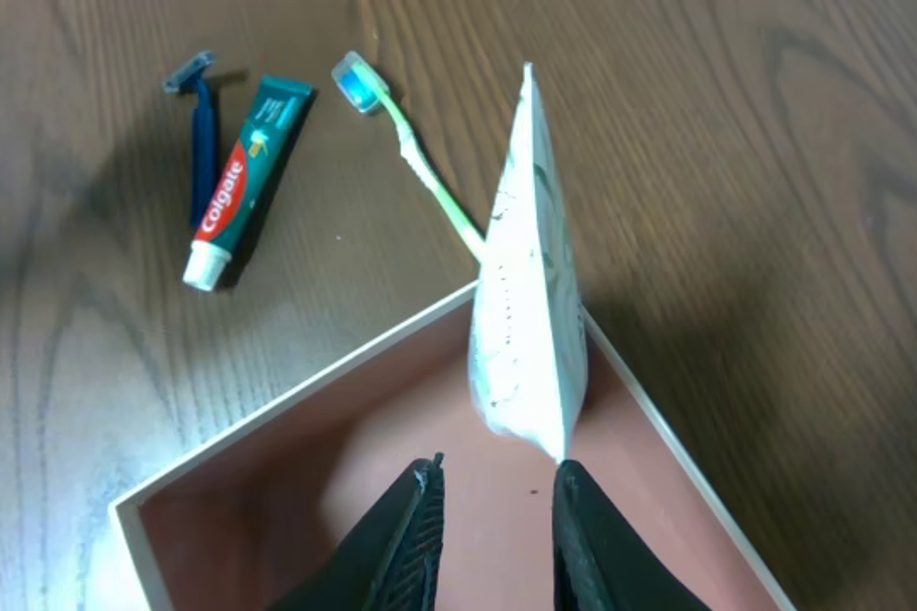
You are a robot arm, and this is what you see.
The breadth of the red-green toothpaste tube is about one inch.
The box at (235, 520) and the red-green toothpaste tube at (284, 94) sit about ten inches from each other.
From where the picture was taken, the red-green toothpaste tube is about fourteen inches away.
